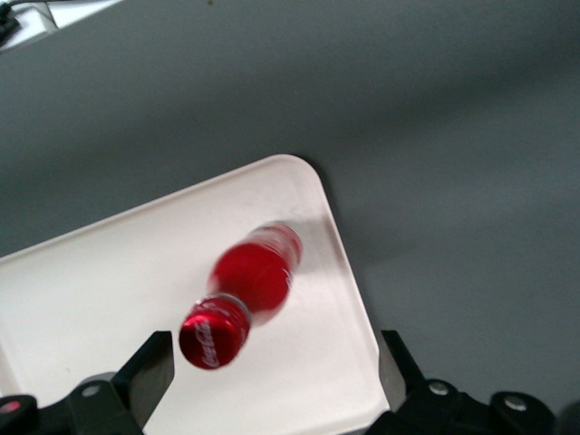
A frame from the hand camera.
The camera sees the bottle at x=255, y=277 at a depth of 0.200 m.
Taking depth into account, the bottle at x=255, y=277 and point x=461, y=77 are 0.245 m apart.
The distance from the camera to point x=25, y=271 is 0.336 m.
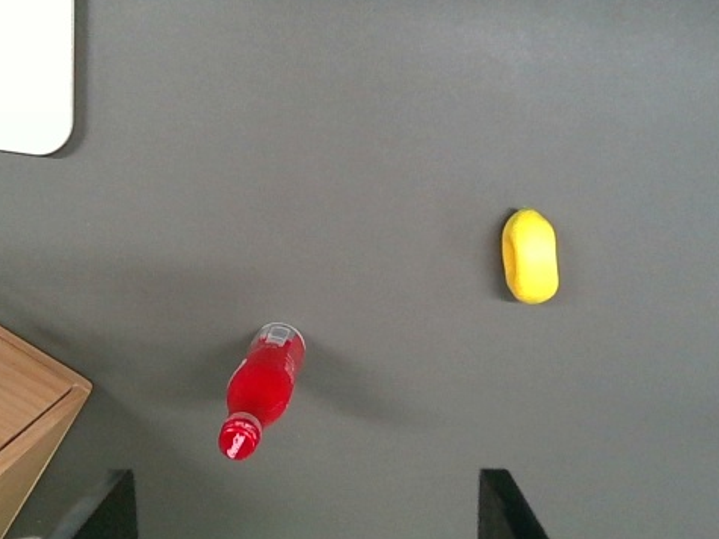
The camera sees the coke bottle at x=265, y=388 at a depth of 0.455 m.
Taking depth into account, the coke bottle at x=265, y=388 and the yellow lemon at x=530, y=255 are 0.251 m apart.
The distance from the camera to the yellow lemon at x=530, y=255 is 0.508 m.
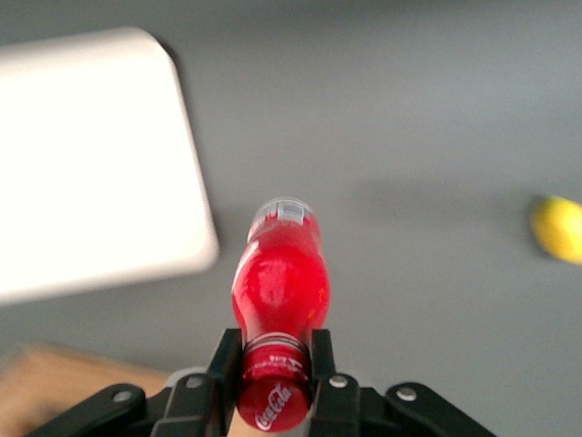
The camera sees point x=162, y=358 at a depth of 0.535 m.
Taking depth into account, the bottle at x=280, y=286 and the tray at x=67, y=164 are 0.384 m apart.
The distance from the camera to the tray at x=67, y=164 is 0.451 m.
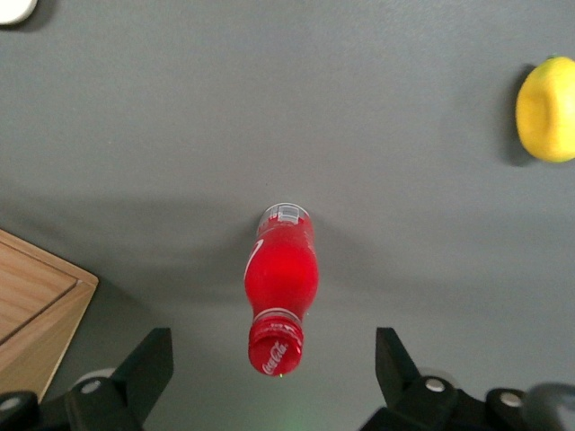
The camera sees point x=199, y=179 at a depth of 0.323 m.
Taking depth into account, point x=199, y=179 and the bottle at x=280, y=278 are 0.158 m apart.
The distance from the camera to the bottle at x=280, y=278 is 0.207 m.
